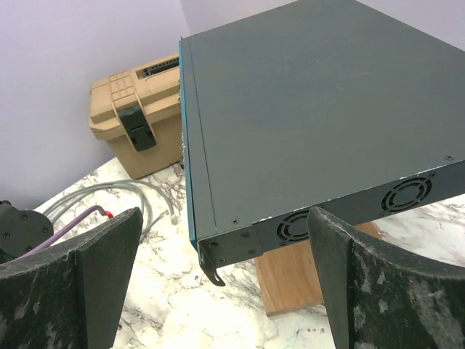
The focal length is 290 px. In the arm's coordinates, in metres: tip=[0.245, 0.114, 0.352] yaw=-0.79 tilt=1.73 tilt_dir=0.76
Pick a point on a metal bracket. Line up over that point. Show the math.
Metal bracket: pixel (221, 250)
Going straight down, the gripper lands at: (239, 262)
Gap right in the image ≈ -0.016 m
Gap up in the image ≈ 0.024 m
Image right, in the arm's axes = (cos(yaw), sin(yaw)) = (cos(-0.79), sin(-0.79)) = (0.704, -0.710)
Image up, in the arm's axes = (-sin(yaw), cos(yaw)) = (0.710, 0.704)
Move = gap right × image right + gap up × image up = -0.016 × (0.704, -0.710) + 0.024 × (0.710, 0.704) = (0.006, 0.028) m
Target = tip + move = (0.245, 0.114) + (0.006, 0.028) = (0.251, 0.142) m
Length of the move = √(0.006² + 0.028²) = 0.029 m
Lined up before moving (within 0.02 m)? 0.029 ≥ 0.02, so no
